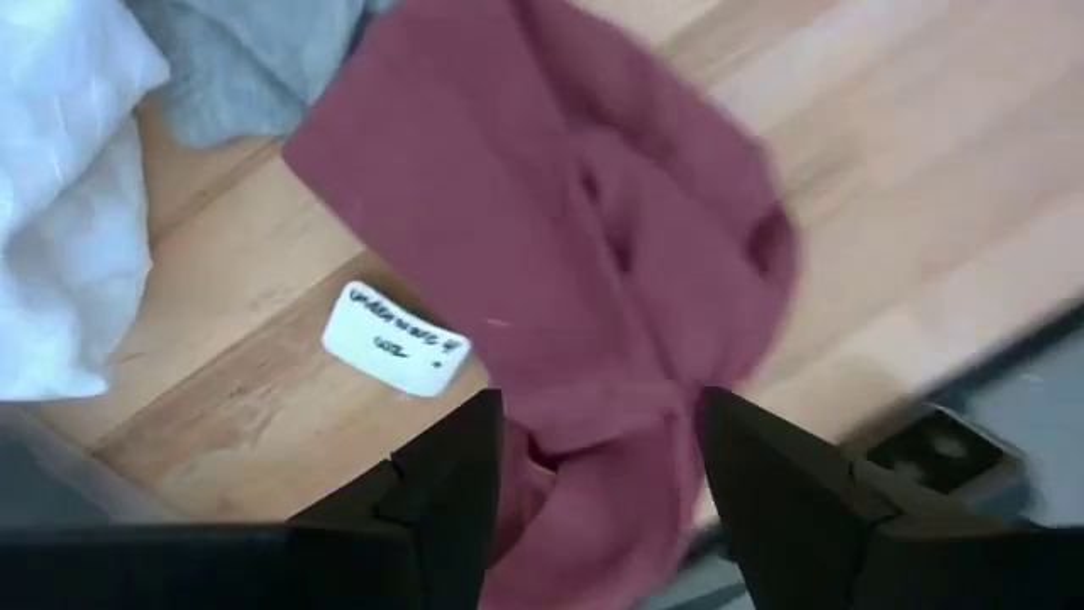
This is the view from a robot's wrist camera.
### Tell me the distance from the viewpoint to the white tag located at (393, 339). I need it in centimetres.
~20.3 centimetres

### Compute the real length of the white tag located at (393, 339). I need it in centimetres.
~5.1 centimetres

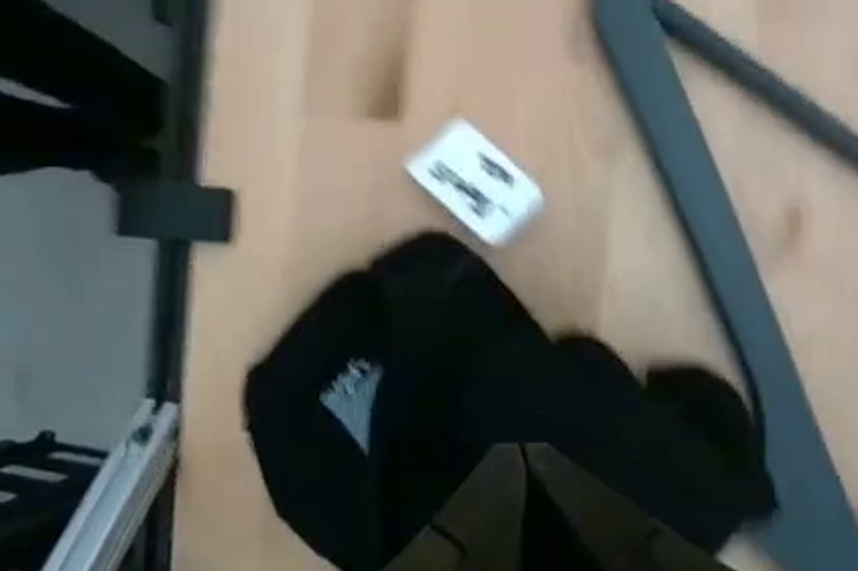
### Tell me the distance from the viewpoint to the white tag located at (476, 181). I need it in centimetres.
~27.5 centimetres

